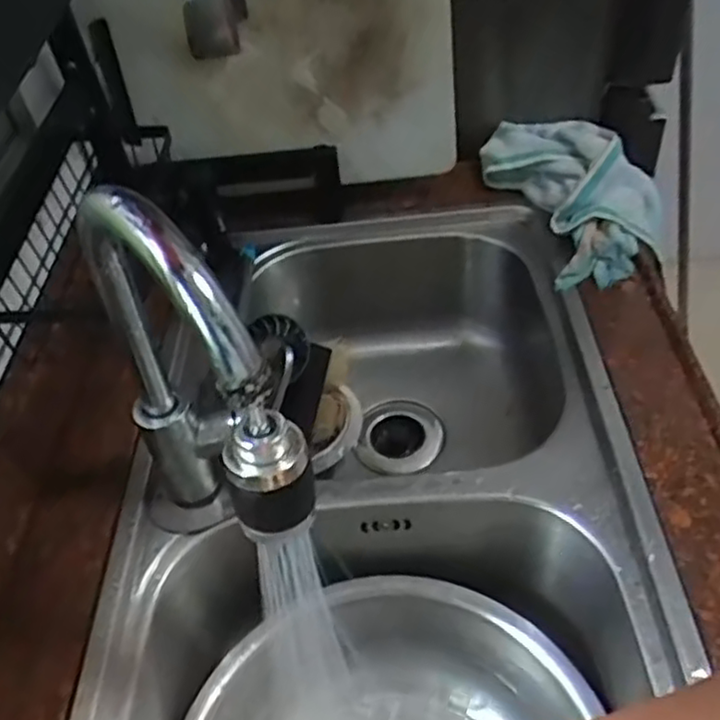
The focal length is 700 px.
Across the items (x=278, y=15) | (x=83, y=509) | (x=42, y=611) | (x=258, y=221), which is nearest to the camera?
(x=42, y=611)

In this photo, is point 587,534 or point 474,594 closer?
point 587,534

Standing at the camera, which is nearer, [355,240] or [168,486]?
[168,486]

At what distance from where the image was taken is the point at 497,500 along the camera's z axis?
583mm

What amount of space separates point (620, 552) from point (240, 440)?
0.343 metres

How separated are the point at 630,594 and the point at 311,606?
0.271 metres

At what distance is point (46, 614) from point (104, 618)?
0.139 ft

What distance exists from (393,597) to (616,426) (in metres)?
0.248

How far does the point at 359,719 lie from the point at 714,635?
1.031 ft

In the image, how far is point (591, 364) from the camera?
0.636 meters

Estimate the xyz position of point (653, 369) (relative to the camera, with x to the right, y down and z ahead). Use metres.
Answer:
(0.263, 0.009, 0.628)

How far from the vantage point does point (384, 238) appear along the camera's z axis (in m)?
0.840

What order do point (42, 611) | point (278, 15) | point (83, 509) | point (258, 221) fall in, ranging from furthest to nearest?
point (258, 221) → point (278, 15) → point (83, 509) → point (42, 611)

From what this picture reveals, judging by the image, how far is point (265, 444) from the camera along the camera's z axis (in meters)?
0.339

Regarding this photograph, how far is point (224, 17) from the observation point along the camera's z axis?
0.637m

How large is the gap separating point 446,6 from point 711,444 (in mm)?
473

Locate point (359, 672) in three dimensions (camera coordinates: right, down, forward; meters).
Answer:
(0.000, 0.282, 0.633)

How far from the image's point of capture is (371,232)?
83.6 centimetres

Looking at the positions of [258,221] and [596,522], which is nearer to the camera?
[596,522]

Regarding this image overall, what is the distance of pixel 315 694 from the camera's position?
0.622 meters

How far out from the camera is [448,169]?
2.712 ft

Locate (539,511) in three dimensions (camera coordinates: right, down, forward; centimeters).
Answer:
(14.9, 12.6, 58.0)

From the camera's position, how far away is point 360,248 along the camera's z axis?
846mm
